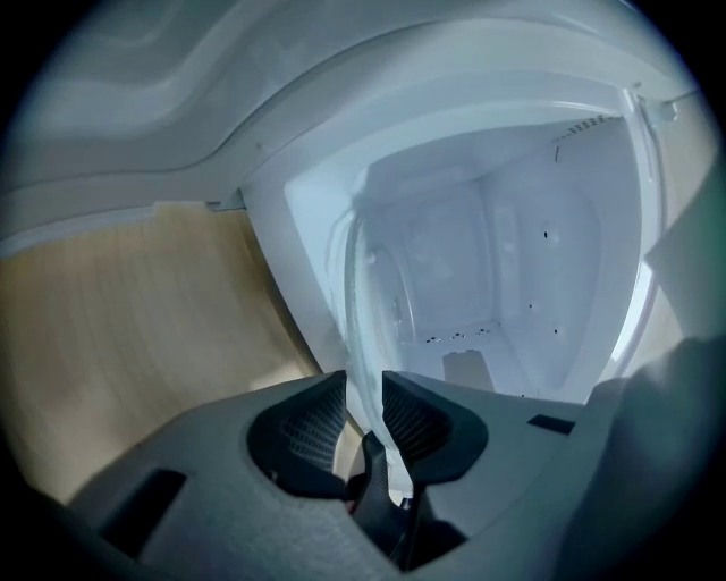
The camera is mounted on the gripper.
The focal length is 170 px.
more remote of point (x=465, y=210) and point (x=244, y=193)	point (x=465, y=210)
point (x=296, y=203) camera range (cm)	7
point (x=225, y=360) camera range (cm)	7
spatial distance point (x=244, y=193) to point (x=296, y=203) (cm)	3
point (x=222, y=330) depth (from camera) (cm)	8
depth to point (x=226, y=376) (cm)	7
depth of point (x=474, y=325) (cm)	32
